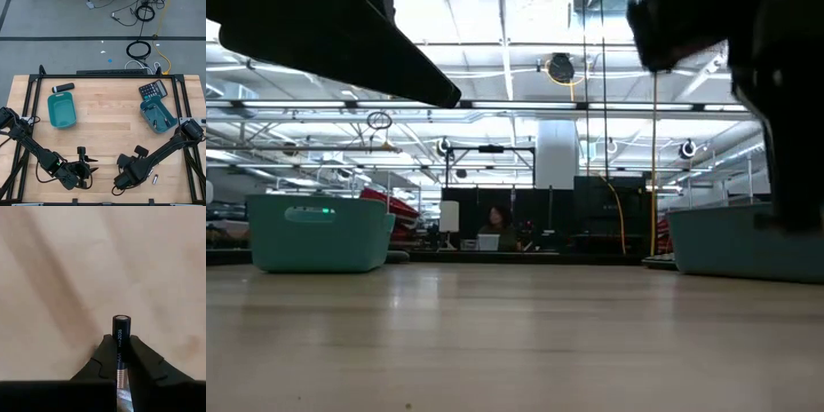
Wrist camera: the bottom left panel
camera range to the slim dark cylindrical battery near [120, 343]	10 cm
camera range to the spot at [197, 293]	17 cm
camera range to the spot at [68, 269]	14 cm
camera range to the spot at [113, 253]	14 cm
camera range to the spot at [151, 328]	16 cm
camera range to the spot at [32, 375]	15 cm
